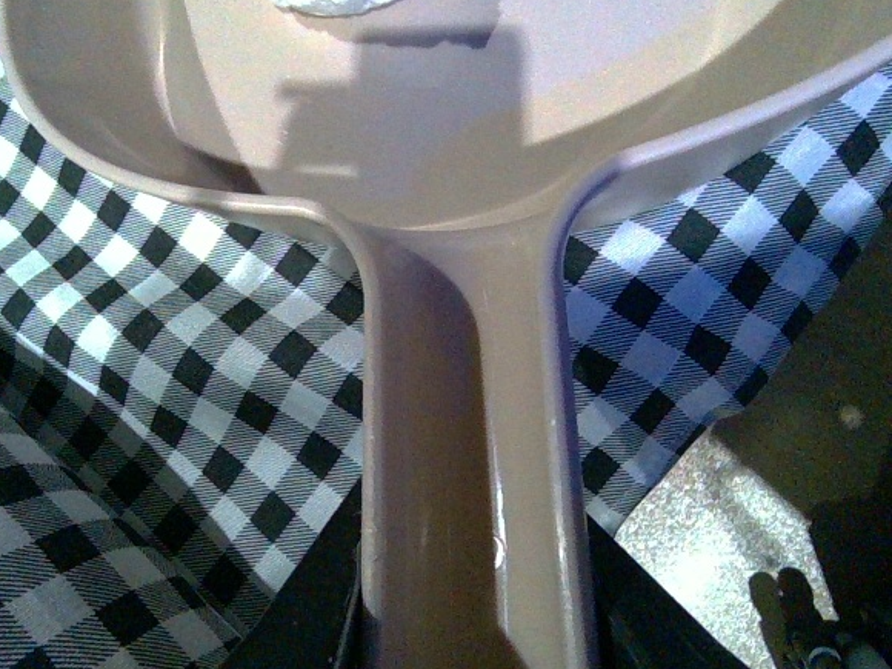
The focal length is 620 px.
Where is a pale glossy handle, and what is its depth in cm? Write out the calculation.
Position in the image: (477, 631)
Endpoints: (365, 472), (572, 472)
Size in pixels = 572 - 365 = 207 px
True size: about 2.6 cm
Depth = focal length * true size / size in pixels = 620 * 2.6 / 207 = 7.8 cm
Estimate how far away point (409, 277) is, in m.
0.096
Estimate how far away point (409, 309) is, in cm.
9.4
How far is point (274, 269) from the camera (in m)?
0.172
